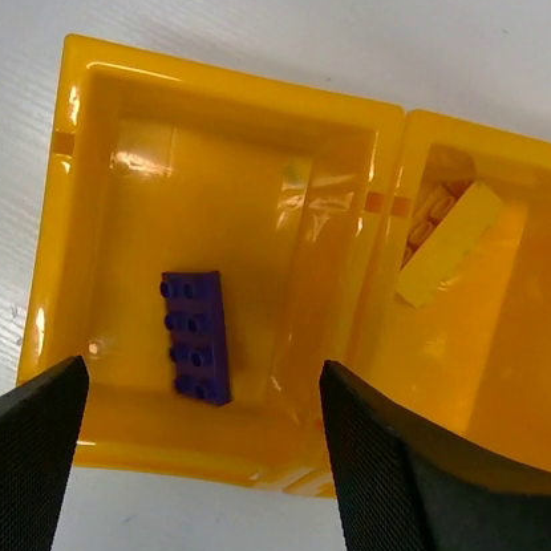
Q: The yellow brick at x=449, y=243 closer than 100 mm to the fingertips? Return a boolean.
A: false
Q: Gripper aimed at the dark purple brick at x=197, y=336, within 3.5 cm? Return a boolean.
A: false
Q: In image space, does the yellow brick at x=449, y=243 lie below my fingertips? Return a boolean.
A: False.
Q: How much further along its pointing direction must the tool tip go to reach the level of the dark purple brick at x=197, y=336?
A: About 6.5 cm, forward only.
